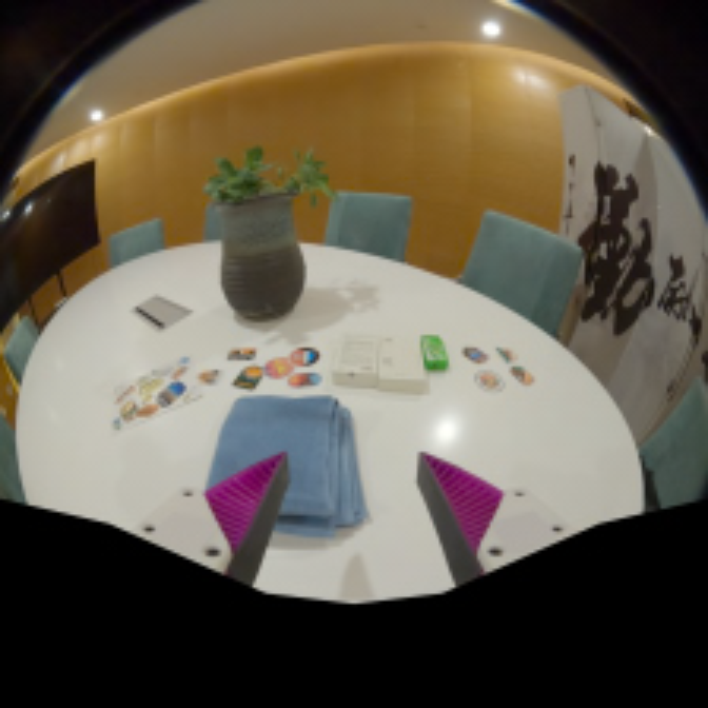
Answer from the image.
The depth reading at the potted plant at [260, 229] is 19.2 inches.
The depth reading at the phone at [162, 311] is 26.6 inches.
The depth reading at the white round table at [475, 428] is 14.9 inches.
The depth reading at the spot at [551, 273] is 32.2 inches.
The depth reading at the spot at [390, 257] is 53.2 inches.
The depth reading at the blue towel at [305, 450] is 12.2 inches.
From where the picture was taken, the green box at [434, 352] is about 19.6 inches away.
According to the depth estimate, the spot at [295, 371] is 19.0 inches from the camera.
